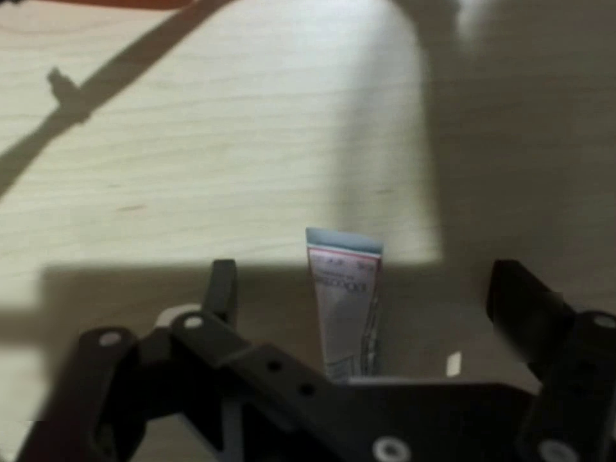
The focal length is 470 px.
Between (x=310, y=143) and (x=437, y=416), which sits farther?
(x=310, y=143)

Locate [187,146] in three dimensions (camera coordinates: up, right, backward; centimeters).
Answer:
(2.9, -4.1, -15.7)

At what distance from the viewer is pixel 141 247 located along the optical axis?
0.538 feet

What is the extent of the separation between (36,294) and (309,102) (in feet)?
0.40

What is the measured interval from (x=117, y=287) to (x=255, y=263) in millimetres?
51

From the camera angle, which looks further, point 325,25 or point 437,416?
point 325,25

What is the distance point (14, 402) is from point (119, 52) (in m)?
0.14

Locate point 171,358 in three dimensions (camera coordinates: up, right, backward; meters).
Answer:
(-0.030, -0.032, -0.109)

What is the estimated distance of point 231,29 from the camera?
0.15m

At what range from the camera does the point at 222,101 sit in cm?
15.5

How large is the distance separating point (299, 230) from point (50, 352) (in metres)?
0.10

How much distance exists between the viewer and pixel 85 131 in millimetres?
155

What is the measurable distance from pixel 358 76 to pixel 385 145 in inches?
0.95

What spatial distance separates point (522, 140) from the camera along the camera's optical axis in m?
0.16

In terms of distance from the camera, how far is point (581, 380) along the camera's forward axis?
9.2cm

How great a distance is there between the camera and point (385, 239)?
16.5cm

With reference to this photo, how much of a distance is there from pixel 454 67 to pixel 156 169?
0.10 metres

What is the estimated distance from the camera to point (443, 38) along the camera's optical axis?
0.496 feet

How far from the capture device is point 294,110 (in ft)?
0.51

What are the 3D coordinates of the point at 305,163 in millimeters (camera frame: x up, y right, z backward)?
(23, -1, -160)

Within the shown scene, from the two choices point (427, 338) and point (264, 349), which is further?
point (427, 338)
